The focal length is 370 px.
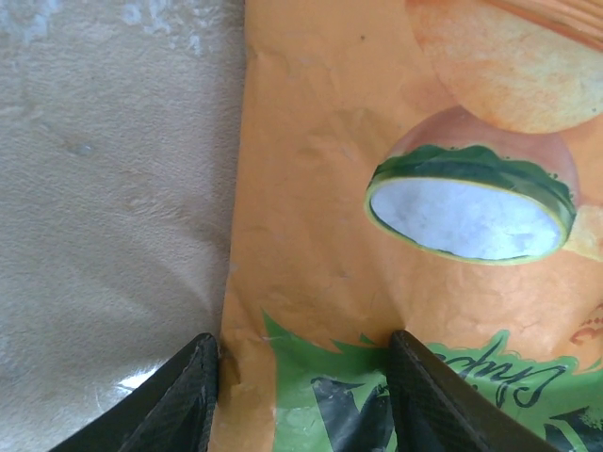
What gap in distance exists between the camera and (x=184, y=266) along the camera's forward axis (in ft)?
0.306

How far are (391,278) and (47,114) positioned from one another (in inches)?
3.18

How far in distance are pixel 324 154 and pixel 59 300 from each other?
67 mm

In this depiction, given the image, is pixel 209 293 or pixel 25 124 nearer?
pixel 25 124

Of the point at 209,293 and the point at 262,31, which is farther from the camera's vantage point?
the point at 209,293

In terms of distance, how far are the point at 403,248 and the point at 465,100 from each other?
0.110ft

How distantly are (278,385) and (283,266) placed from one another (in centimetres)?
3.0

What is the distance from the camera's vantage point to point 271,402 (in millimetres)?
90

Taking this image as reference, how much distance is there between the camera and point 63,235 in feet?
0.260

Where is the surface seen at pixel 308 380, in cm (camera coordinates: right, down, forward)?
(0.3, 3.9, 9.0)

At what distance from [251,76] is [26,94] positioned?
0.144 ft

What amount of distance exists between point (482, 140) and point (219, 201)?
6.2 centimetres

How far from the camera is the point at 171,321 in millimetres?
95

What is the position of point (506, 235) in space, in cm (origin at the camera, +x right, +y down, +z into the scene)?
(4.6, 0.3, 8.0)

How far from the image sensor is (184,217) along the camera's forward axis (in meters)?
0.091

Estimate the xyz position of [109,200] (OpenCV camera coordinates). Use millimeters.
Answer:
(-42, -5, 82)

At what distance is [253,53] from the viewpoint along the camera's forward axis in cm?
7.6

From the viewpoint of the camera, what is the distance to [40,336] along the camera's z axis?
82 mm

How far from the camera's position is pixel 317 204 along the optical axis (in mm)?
80

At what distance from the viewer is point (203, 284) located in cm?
9.7
